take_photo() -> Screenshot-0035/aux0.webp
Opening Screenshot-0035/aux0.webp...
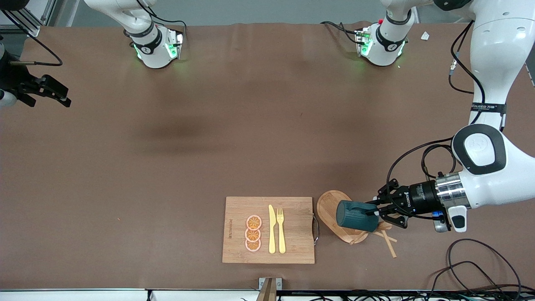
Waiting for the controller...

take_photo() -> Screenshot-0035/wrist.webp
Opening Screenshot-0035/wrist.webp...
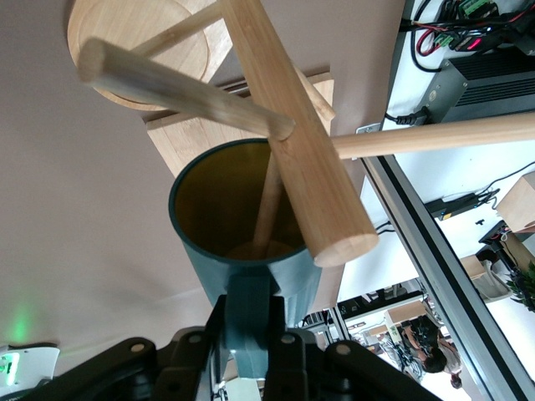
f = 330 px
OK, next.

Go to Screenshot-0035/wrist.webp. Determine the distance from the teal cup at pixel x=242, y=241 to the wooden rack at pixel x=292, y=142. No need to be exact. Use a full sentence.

The Euclidean distance from the teal cup at pixel x=242, y=241 to the wooden rack at pixel x=292, y=142 measures 5 inches.

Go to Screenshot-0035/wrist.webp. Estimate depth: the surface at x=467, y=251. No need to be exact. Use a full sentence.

The distance between the lens and the surface at x=467, y=251 is 56 inches.

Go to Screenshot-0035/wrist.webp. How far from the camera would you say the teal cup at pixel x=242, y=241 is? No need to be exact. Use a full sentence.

The distance from the camera to the teal cup at pixel x=242, y=241 comes out to 9 inches.

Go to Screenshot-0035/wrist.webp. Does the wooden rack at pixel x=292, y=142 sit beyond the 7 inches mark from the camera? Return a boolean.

false

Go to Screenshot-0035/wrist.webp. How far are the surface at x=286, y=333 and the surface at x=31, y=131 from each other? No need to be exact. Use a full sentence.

The vector from the surface at x=286, y=333 to the surface at x=31, y=131 has a length of 15 inches.

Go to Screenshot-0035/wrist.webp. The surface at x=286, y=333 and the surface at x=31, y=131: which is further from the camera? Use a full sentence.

Depth comparison of the surface at x=286, y=333 and the surface at x=31, y=131: the farther is the surface at x=31, y=131.

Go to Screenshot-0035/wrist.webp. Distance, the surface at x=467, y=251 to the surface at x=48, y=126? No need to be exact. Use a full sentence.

The 3D distance between the surface at x=467, y=251 and the surface at x=48, y=126 comes to 62 inches.

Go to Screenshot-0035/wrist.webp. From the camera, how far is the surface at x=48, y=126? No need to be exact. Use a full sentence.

Relative to the camera, the surface at x=48, y=126 sits at a depth of 14 inches.

